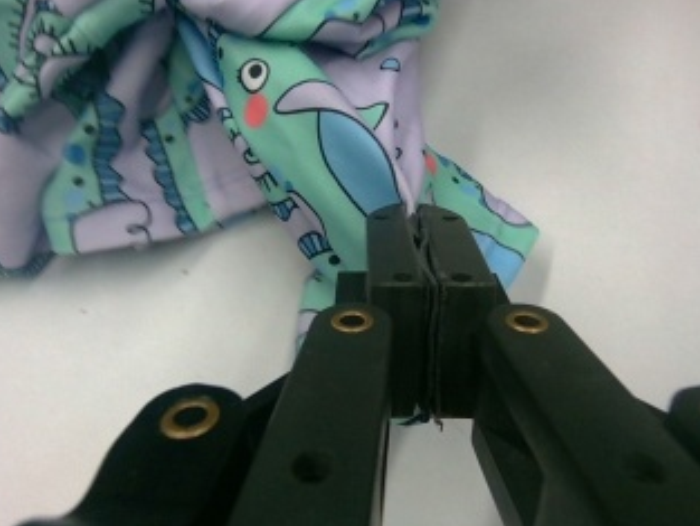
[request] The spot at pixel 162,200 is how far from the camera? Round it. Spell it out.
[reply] sixteen centimetres
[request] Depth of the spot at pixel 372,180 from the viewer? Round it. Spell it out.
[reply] twelve centimetres
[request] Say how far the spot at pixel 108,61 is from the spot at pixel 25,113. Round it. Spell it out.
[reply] three centimetres
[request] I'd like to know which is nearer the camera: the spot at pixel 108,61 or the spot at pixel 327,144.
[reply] the spot at pixel 327,144
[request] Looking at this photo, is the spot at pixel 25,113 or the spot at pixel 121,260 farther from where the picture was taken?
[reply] the spot at pixel 121,260
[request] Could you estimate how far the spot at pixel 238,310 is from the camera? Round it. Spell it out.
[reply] fifteen centimetres
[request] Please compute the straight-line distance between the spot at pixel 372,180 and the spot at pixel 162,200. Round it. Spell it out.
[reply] eight centimetres
